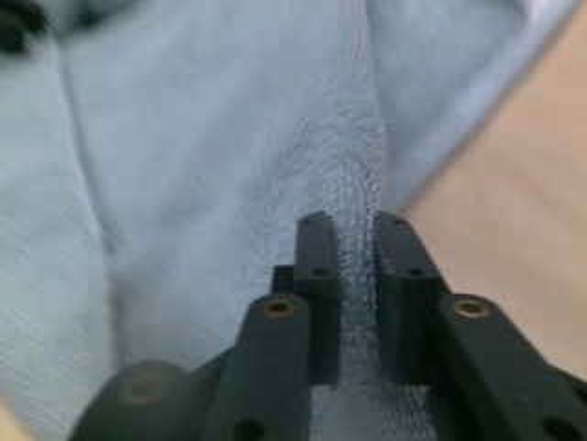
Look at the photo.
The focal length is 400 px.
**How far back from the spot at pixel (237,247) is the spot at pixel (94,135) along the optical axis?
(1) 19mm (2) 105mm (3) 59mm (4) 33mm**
3

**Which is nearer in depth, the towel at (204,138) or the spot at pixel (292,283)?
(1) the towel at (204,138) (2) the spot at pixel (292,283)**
2

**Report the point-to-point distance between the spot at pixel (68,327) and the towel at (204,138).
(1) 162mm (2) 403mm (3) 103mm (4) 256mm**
3

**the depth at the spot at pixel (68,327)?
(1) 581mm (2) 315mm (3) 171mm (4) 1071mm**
3

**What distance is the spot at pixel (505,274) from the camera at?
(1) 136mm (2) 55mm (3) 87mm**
1

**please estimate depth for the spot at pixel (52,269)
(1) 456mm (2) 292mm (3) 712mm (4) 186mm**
4

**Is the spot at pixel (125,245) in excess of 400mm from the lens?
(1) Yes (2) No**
2

